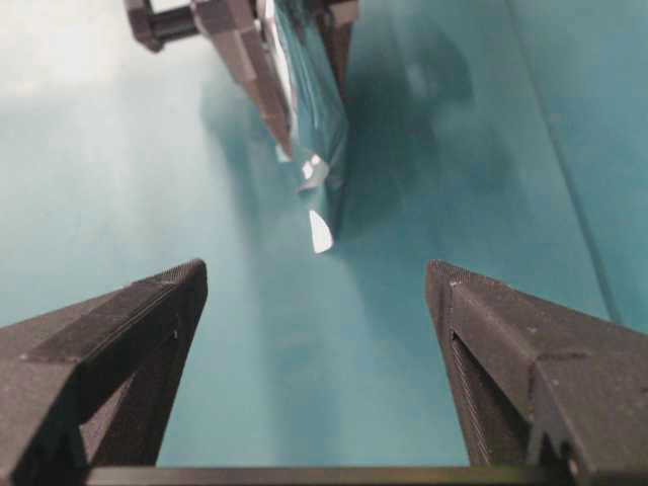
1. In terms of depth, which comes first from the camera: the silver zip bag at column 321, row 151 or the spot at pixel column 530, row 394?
The spot at pixel column 530, row 394
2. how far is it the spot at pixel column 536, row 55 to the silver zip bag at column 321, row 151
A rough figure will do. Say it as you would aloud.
Twenty-three centimetres
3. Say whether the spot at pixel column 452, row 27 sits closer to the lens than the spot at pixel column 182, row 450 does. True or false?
False
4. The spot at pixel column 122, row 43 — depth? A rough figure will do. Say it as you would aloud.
Forty-two centimetres
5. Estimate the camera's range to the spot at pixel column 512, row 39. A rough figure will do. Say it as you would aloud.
Forty centimetres
